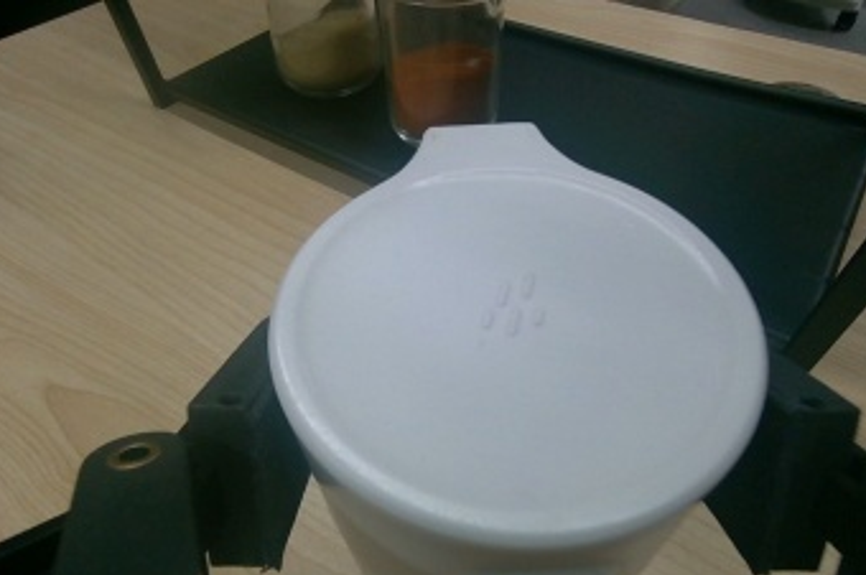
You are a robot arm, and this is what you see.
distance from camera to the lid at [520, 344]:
0.07 meters
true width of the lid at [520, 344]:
0.06 meters
